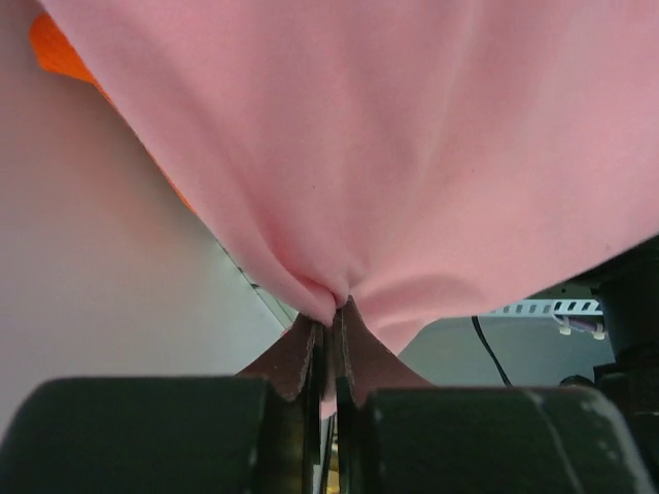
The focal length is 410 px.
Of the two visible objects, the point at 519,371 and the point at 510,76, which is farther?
the point at 519,371

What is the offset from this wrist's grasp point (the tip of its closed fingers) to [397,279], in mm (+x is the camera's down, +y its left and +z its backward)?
(-6, -28, -21)

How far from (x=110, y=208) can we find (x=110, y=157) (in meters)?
0.03

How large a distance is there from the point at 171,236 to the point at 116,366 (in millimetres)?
91

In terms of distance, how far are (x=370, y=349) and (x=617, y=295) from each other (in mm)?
249

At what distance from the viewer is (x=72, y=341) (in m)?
0.20

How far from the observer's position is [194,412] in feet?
0.10

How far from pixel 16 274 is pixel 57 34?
10.8 cm

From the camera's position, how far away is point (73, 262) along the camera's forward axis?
0.20 metres

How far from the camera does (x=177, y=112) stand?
130 mm

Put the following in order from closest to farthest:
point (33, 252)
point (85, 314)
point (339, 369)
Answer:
point (339, 369), point (33, 252), point (85, 314)

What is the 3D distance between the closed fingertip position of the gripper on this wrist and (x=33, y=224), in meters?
0.14

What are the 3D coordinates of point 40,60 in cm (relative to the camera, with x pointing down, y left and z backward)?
(-8.6, 13.4, -18.2)

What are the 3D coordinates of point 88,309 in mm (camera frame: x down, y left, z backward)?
(31, 127, -206)

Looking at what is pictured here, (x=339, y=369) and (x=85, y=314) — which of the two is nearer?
(x=339, y=369)

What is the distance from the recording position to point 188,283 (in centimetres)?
29.0

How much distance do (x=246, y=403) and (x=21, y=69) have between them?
0.705 feet

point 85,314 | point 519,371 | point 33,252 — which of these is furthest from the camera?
point 519,371

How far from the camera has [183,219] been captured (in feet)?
0.94

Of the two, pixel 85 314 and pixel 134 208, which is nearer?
pixel 85 314

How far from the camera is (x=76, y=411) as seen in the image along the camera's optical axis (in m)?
0.03

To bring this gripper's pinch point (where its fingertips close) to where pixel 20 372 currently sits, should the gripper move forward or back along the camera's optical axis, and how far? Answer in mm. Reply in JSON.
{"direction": "forward", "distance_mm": 22}

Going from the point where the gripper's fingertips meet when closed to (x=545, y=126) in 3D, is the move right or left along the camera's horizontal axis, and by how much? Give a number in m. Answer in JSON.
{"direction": "right", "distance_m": 0.087}

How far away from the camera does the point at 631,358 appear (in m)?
0.25

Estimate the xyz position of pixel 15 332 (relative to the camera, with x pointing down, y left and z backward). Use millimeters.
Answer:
(36, 137, -171)

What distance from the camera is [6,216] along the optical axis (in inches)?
6.63

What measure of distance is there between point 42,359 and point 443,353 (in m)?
0.40
